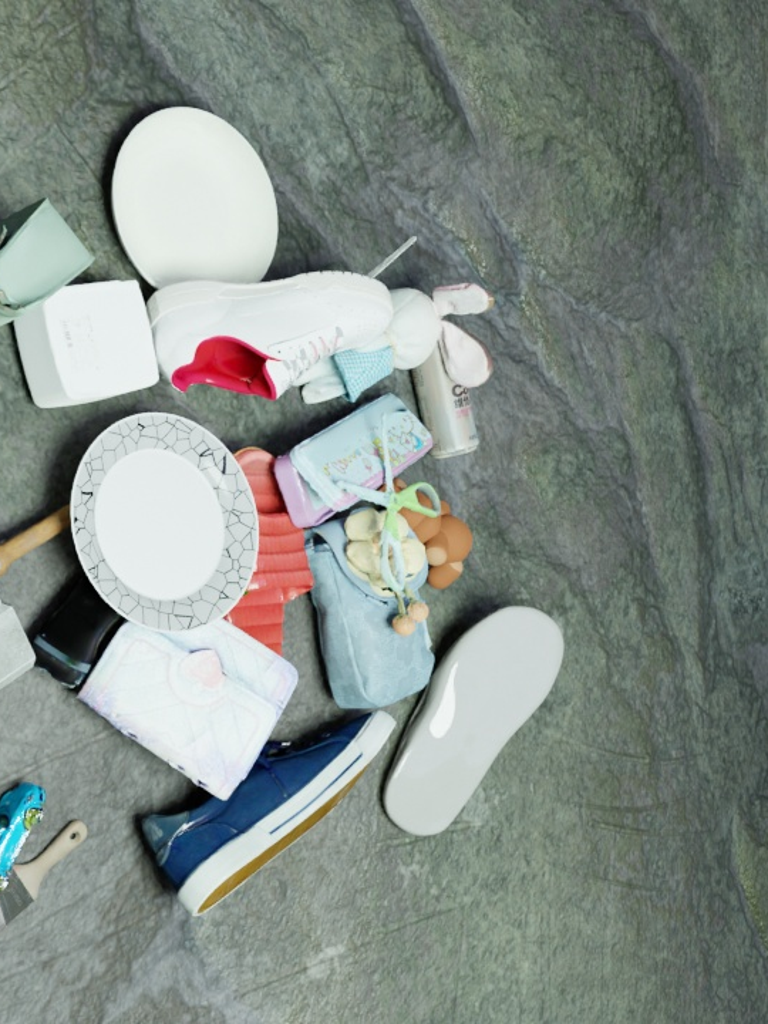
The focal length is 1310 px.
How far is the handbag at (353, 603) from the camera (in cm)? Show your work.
Edge pixels: (337, 518), (390, 705)
Real size parallel to the image plane ~ 18.8 cm
Size in pixels = sqrt((390 - 337)**2 + (705 - 518)**2) = 194 px
Distance from the camera = focal length * real size / size in pixels = 1310 * 18.8 / 194 = 126.9 cm
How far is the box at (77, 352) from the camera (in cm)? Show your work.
Edge pixels: (19, 358), (151, 329)
Real size parallel to the image plane ~ 11.5 cm
Size in pixels = sqrt((151 - 19)**2 + (358 - 329)**2) = 135 px
Distance from the camera = focal length * real size / size in pixels = 1310 * 11.5 / 135 = 111.6 cm
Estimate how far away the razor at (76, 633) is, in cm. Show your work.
Edge pixels: (98, 594), (42, 669)
Real size parallel to the image plane ~ 8.0 cm
Size in pixels = sqrt((98 - 42)**2 + (669 - 594)**2) = 94 px
Distance from the camera = focal length * real size / size in pixels = 1310 * 8.0 / 94 = 111.5 cm
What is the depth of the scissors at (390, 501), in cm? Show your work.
Edge pixels: (382, 415), (404, 607)
Real size parallel to the image plane ~ 18.0 cm
Size in pixels = sqrt((404 - 382)**2 + (607 - 415)**2) = 193 px
Distance from the camera = focal length * real size / size in pixels = 1310 * 18.0 / 193 = 122.2 cm
